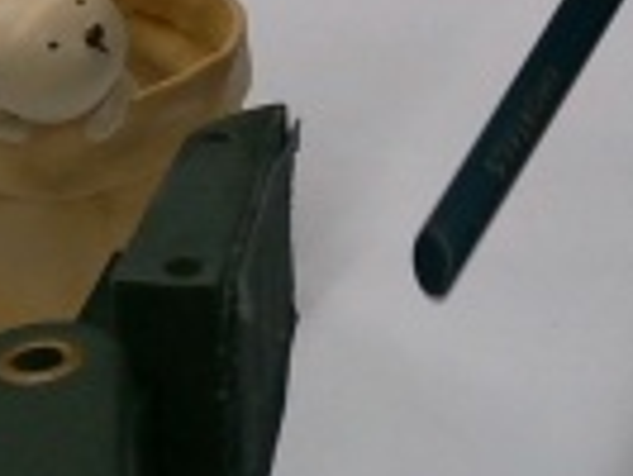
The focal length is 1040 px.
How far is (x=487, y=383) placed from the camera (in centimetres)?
25.5

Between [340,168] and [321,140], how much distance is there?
0.63 inches

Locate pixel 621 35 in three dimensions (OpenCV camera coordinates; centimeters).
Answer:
(12.0, -8.0, 39.6)

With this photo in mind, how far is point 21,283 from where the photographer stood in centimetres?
21.7

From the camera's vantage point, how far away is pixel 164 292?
2.98 inches

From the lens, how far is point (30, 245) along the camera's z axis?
0.693ft

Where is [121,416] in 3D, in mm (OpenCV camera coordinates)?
(-13, 12, 70)

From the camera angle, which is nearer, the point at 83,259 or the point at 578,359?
the point at 83,259

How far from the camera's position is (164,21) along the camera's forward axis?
0.26 meters

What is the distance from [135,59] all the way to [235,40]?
4.5 centimetres

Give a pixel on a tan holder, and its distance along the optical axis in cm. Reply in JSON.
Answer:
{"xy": [64, 164], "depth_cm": 20.0}

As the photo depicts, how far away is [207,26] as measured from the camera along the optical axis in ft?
0.81

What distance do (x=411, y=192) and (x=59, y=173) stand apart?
13.6 cm

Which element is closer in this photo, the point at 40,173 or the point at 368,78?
the point at 40,173

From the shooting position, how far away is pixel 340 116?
1.122 ft

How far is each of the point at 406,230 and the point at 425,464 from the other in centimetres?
8.2

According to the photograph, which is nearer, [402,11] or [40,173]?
[40,173]

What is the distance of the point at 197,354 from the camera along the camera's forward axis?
76mm
